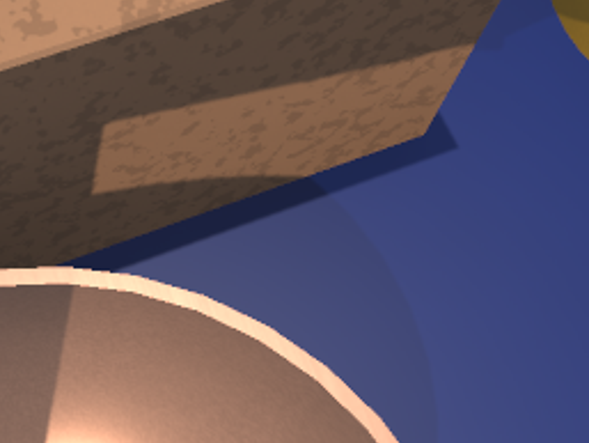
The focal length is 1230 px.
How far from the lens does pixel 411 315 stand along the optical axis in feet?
0.873

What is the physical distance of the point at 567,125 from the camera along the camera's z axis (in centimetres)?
29.4

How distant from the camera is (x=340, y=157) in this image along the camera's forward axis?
0.899ft

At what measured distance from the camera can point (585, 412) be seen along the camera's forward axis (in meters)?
0.264

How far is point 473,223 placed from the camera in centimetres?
27.8

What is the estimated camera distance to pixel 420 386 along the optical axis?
0.260 metres

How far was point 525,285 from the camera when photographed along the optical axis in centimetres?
27.4
